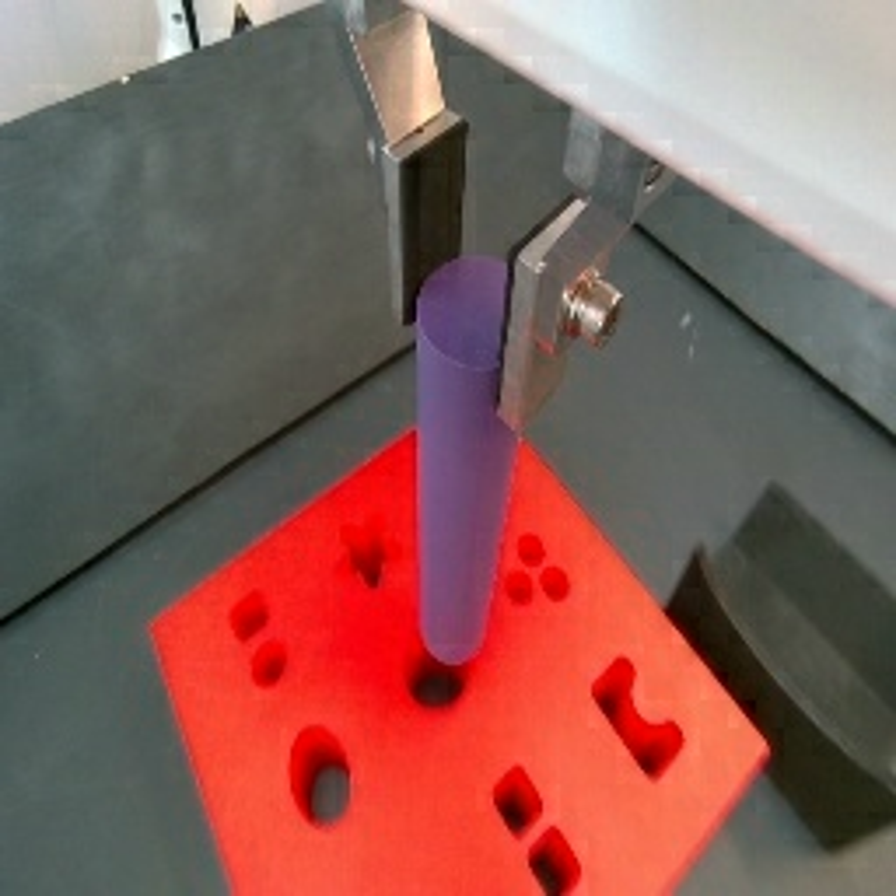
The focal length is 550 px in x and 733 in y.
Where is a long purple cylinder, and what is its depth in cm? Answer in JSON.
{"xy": [463, 463], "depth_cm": 15.9}
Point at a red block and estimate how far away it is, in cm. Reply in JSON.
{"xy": [586, 747], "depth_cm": 26.4}
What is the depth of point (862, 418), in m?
0.421
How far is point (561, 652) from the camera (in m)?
0.287
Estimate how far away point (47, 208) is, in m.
0.347
